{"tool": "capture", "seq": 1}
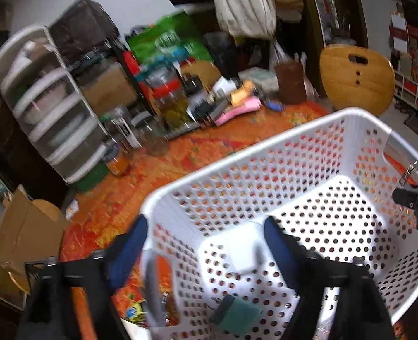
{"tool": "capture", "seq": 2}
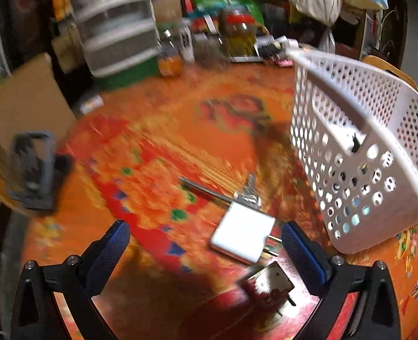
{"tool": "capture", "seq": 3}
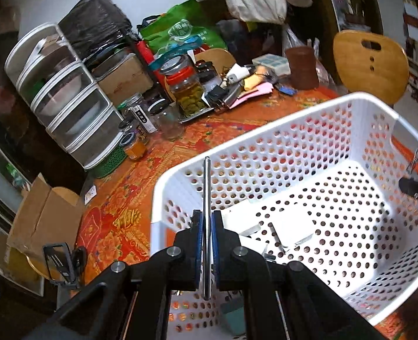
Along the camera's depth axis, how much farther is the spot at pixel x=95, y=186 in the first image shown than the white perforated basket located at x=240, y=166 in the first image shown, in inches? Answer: 12.1 inches
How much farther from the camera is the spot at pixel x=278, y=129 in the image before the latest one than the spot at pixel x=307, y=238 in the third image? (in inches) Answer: 3.0 inches
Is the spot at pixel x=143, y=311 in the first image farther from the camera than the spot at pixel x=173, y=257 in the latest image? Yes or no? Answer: Yes
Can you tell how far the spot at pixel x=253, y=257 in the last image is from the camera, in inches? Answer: 2.9 inches
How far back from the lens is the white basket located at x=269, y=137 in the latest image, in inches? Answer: 7.9 inches
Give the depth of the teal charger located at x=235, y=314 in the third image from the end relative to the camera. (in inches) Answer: 5.9 inches
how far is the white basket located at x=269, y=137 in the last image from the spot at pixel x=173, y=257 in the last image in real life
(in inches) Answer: 6.9 inches
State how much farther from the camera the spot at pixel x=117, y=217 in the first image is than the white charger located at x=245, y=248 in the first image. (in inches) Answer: 5.8 inches
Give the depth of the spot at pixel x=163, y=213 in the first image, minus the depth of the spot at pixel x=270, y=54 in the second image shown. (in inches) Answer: -8.9 inches
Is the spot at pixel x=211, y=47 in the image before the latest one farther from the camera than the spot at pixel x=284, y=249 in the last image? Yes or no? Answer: Yes
